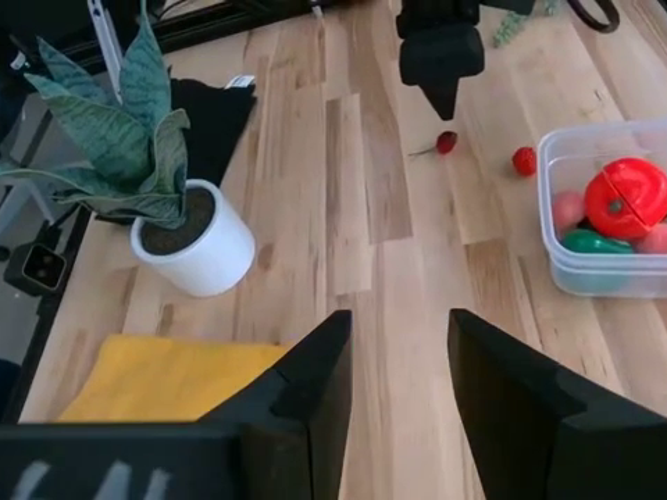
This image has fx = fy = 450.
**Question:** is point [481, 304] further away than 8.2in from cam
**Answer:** Yep.

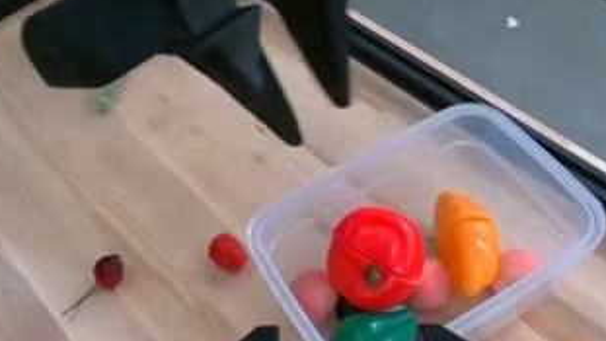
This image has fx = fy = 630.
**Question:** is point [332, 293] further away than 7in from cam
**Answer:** Yep.

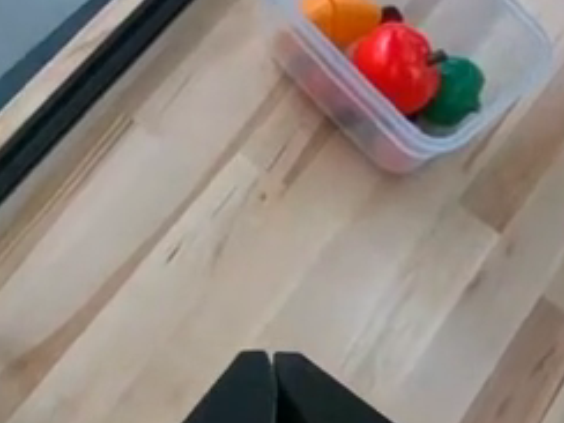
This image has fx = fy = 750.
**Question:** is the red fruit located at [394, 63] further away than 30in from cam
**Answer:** Nope.

